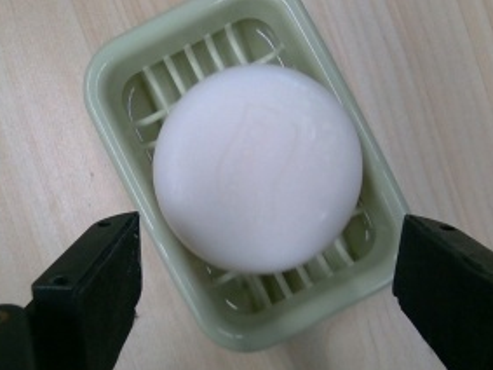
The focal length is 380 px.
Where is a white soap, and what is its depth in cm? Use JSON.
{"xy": [258, 159], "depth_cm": 10.9}
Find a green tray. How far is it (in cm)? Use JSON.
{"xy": [216, 34], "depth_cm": 15.0}
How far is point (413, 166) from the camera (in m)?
0.164
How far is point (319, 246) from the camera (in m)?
0.111
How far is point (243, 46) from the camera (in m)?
0.156
